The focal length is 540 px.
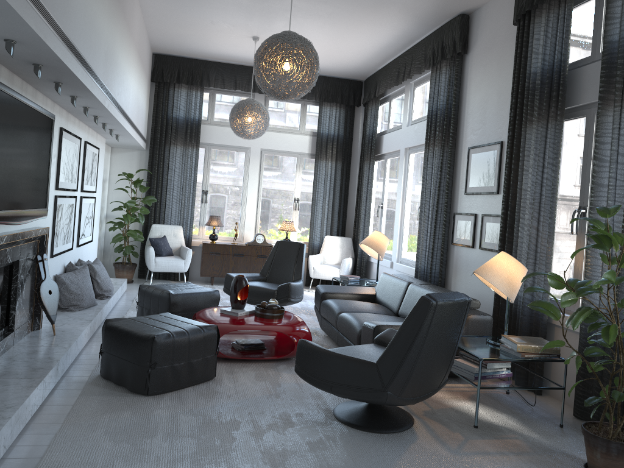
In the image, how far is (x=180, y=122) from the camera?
7944 mm

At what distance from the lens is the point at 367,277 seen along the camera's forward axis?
26.2 feet

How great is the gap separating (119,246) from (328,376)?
206 inches

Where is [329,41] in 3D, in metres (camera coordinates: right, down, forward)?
(0.22, -2.13, 6.70)

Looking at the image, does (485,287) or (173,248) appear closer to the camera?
(485,287)

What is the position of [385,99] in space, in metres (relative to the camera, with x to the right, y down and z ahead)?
(1.08, -1.66, 7.95)

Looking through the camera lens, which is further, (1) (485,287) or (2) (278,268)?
(2) (278,268)

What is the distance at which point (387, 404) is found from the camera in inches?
112

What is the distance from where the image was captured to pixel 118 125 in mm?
5337

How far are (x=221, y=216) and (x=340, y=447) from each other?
5.83 metres

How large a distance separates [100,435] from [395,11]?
15.4 ft

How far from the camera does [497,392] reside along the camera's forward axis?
387 centimetres

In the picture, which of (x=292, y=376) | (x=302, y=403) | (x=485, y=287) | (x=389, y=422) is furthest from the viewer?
(x=485, y=287)

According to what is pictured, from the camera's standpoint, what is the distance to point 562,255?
3.95 meters

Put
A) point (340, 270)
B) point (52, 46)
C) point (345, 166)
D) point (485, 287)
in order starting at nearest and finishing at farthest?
point (52, 46) → point (485, 287) → point (340, 270) → point (345, 166)

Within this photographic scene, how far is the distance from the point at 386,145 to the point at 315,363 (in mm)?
5057

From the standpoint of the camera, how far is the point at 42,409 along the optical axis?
116 inches

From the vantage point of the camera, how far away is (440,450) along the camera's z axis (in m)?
2.81

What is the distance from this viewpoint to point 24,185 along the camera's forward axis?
326 centimetres

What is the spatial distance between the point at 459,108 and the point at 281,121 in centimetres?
350

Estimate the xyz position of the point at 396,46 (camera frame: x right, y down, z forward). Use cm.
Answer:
(105, -206, 671)

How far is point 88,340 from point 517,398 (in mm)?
3323

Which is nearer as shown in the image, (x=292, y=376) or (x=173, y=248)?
(x=292, y=376)
